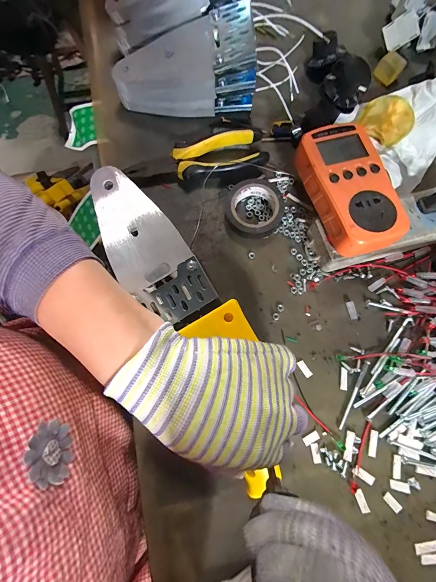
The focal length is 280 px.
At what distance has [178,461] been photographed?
253mm

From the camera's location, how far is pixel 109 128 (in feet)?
1.108

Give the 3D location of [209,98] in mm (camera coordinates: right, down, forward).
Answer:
(-9, -218, 313)

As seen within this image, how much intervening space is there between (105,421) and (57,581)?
0.343ft

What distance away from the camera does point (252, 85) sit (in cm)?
30.5

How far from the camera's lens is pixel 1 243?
0.187 metres

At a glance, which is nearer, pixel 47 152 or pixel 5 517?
pixel 5 517

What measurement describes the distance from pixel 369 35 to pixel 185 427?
0.587 metres

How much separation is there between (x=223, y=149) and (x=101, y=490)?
355 mm

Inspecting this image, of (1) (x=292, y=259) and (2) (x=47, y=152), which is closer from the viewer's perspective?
(1) (x=292, y=259)

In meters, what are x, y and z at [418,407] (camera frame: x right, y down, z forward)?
(0.193, 0.112, 0.265)

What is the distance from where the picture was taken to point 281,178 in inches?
12.85

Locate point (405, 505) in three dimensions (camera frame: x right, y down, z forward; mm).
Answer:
(171, 195, 251)

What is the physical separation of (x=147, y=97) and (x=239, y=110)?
0.109m

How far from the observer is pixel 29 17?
613mm

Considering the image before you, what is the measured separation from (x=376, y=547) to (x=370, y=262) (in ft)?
0.869

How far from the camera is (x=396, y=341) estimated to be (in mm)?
284

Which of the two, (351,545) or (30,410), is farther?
(30,410)

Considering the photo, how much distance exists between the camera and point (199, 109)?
0.325 metres

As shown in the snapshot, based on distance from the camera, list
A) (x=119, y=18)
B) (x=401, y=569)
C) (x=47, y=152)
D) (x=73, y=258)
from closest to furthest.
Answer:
(x=73, y=258) < (x=401, y=569) < (x=119, y=18) < (x=47, y=152)

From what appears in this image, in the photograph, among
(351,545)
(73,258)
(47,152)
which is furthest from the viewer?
(47,152)

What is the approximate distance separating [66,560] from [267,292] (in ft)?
0.814

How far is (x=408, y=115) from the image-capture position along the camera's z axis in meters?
0.309
